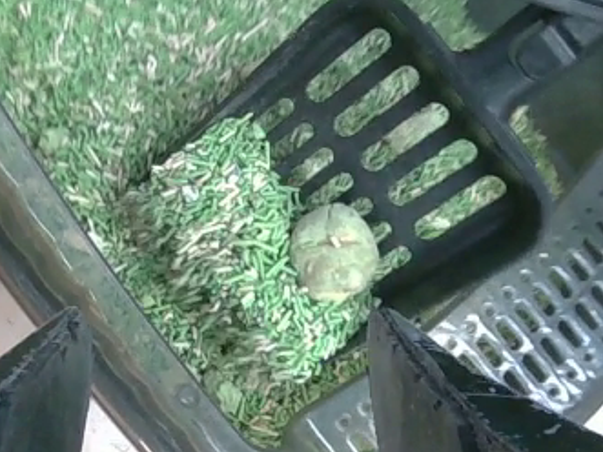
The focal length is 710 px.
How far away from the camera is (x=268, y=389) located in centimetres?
27.1

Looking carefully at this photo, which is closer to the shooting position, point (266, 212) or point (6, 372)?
point (6, 372)

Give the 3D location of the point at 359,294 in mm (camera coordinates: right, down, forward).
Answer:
(21, 25, 263)

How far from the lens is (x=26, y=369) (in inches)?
4.15

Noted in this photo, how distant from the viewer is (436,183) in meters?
0.24

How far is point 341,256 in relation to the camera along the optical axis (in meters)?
0.25

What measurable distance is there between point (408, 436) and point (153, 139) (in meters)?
0.18

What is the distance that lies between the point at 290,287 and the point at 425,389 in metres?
0.15

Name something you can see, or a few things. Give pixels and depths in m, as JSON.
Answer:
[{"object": "scoop", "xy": [410, 137], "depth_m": 0.235}]

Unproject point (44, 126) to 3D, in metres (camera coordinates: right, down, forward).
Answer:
(-0.102, -0.039, 0.273)

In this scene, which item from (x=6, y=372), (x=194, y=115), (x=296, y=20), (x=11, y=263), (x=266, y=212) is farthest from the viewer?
(x=296, y=20)

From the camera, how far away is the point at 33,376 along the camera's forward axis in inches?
4.07

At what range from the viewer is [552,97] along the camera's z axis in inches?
13.63

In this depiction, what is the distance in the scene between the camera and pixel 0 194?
0.684 ft

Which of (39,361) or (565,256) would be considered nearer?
(39,361)

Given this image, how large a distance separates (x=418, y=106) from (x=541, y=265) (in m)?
0.10

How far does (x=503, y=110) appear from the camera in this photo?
218 mm

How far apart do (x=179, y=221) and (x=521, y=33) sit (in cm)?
12.8
